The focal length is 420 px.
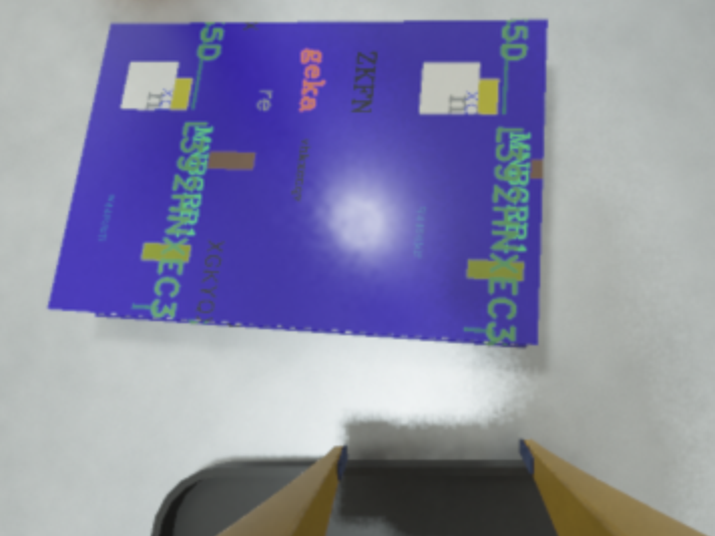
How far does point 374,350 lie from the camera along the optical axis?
7.09 inches

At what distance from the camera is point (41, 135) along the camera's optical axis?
0.248m

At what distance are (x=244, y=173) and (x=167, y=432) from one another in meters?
0.118

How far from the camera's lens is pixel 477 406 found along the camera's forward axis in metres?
0.164

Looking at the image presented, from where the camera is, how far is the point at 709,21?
0.595 feet

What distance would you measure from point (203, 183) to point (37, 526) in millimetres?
168

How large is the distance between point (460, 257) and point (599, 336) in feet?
0.225

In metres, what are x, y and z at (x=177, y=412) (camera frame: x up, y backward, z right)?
(-0.065, -0.194, -0.078)

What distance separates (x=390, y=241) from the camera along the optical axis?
16.5 centimetres

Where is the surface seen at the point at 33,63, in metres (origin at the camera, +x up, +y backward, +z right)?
(0.109, -0.261, -0.172)

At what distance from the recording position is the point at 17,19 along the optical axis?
0.890 ft

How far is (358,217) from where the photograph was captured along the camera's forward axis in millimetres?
170

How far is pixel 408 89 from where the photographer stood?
17.9 centimetres

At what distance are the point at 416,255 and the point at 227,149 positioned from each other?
9.4cm

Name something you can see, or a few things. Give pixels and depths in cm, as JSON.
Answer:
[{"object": "book", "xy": [314, 179], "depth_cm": 17.8}]
